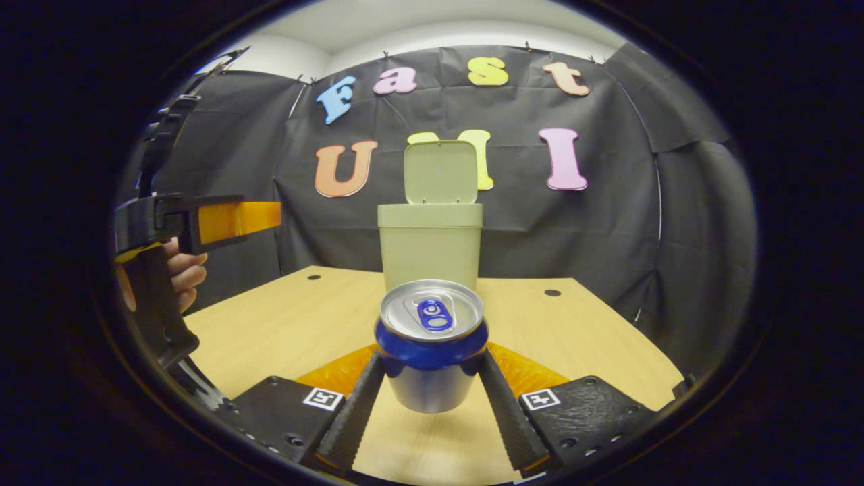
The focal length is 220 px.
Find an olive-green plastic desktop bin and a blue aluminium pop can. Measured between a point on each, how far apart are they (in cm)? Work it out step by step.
Olive-green plastic desktop bin: pixel (430, 227), depth: about 37.3 cm
Blue aluminium pop can: pixel (430, 329), depth: about 9.7 cm
Offset in the image plane: about 8.9 cm
Depth offset = 37.3 - 9.7 = 27.6 cm
Total distance = sqrt(offset in the image plane^2 + depth offset^2) = sqrt(8.9^2 + 27.6^2) = 29.0 cm
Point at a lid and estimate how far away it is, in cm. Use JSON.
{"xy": [439, 160], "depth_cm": 51.7}
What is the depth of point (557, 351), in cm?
31.9
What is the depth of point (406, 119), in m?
0.797
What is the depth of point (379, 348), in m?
0.103
